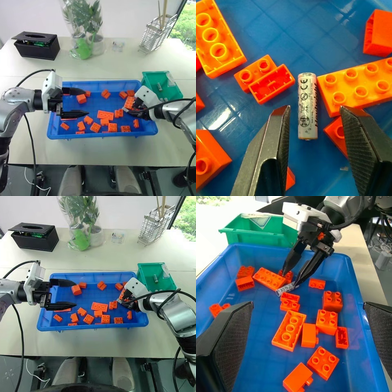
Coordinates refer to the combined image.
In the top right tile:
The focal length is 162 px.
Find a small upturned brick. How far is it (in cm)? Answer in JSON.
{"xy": [272, 83], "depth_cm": 12.0}
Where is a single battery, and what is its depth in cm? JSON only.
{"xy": [307, 106], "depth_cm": 11.3}
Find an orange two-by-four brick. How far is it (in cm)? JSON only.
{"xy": [365, 87], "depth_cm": 11.0}
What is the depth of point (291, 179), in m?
0.101
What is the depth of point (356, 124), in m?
0.075
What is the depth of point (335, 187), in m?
0.106
